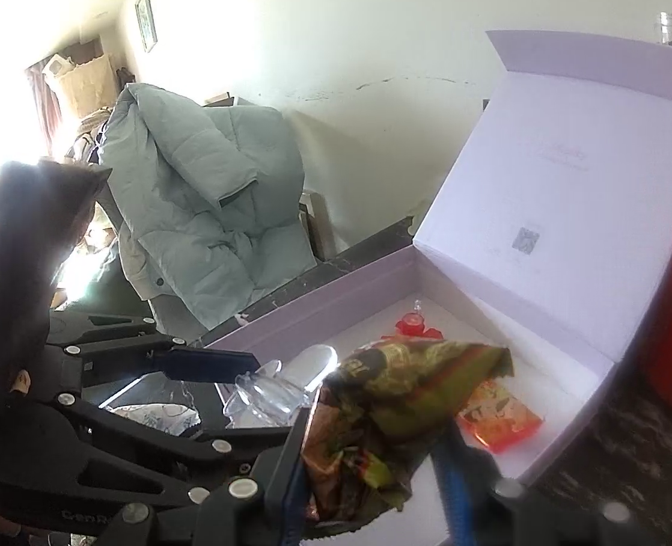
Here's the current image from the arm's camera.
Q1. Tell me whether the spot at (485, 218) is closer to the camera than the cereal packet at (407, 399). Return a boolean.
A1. false

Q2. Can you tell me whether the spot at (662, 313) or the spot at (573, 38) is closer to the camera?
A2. the spot at (662, 313)

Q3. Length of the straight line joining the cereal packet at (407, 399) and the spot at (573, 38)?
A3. ~32.6 cm

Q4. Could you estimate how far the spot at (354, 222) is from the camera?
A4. ~89.8 cm

